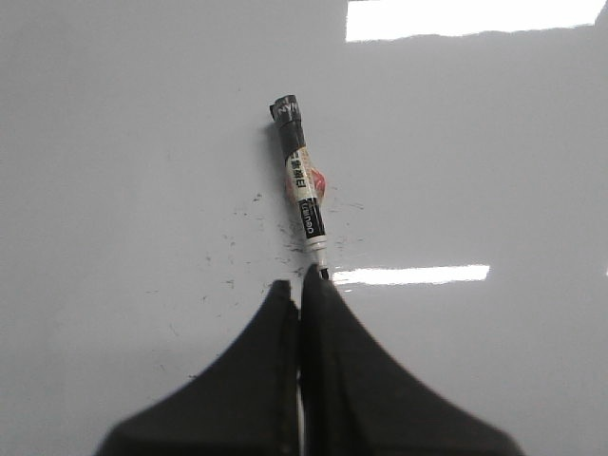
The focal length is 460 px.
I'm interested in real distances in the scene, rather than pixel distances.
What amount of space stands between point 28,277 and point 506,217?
13.99 inches

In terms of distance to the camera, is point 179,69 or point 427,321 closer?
point 427,321

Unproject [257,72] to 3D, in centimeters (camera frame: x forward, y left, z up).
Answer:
(37.3, 3.7, 10.7)

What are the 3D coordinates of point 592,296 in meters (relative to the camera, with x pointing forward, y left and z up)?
(0.341, -0.208, -0.065)

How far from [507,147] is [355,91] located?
125 mm

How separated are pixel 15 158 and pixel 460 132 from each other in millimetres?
342

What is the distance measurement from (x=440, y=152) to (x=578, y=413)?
20.7 cm

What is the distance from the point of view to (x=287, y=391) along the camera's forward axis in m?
0.076

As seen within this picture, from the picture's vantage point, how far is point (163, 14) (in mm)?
381

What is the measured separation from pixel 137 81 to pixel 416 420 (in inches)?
14.34

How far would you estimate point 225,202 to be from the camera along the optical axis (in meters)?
0.353

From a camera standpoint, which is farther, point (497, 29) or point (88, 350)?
point (497, 29)

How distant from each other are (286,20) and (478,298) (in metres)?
0.264

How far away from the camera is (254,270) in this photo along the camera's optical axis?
343mm

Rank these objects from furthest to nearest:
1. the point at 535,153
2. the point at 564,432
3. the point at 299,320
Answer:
1. the point at 535,153
2. the point at 564,432
3. the point at 299,320

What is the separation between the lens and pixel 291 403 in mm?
77

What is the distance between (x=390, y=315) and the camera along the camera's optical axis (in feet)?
1.108

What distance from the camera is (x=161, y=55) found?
1.229 ft

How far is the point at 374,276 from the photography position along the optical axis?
343 millimetres

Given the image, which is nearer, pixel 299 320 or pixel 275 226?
pixel 299 320

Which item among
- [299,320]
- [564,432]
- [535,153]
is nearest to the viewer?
[299,320]

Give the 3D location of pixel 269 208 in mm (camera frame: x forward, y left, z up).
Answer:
(353, 27, -1)

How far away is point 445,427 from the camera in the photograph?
0.200 feet
